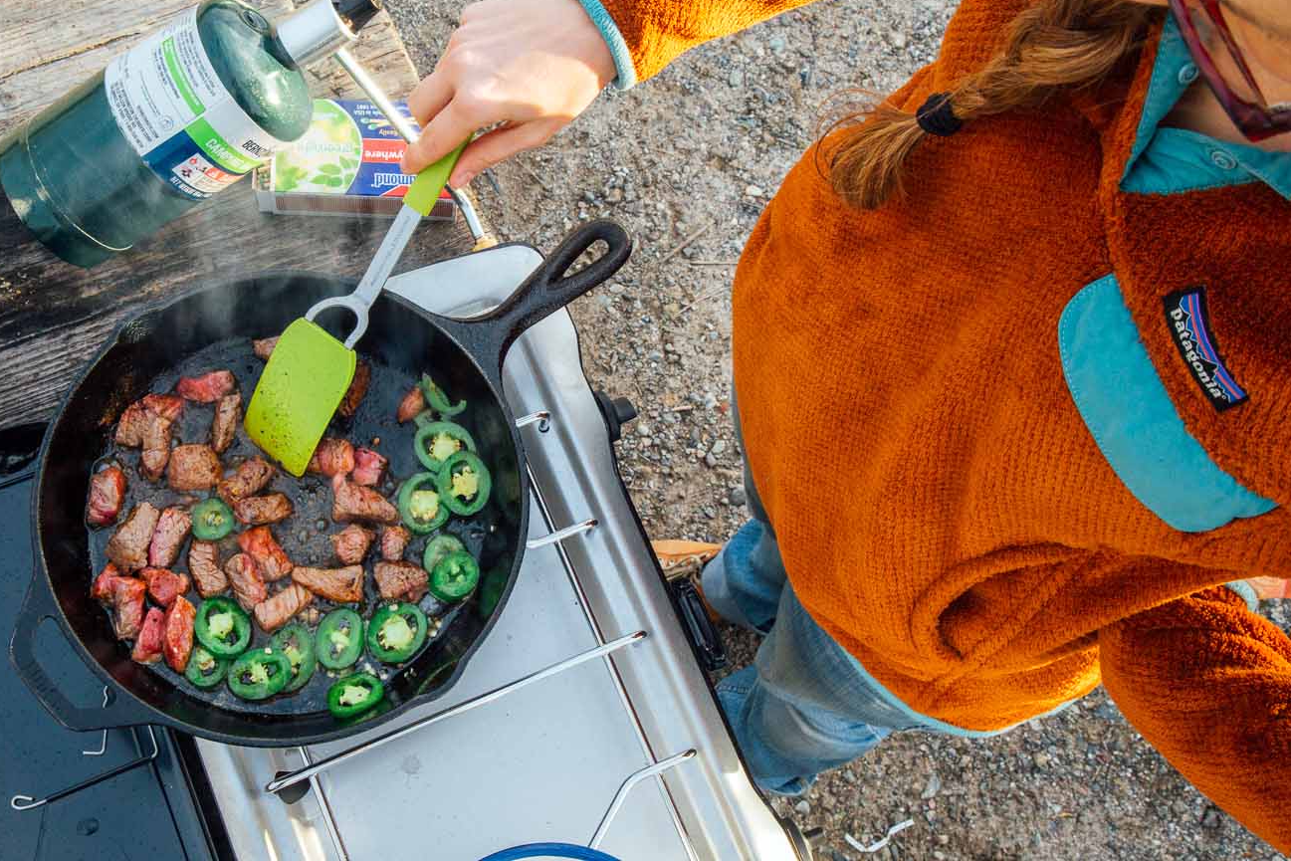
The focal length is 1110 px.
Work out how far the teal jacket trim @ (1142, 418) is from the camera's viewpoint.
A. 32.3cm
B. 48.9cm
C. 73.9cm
B
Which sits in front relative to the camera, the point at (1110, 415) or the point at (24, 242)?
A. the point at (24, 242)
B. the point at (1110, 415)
B
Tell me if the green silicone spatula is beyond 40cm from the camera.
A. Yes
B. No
A
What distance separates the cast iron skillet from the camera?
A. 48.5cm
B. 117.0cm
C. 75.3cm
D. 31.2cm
C
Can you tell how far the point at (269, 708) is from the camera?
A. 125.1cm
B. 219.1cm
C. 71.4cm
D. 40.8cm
C
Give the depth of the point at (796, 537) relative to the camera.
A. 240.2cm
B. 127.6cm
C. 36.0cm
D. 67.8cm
D
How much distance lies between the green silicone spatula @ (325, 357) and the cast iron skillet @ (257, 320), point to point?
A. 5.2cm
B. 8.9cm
B
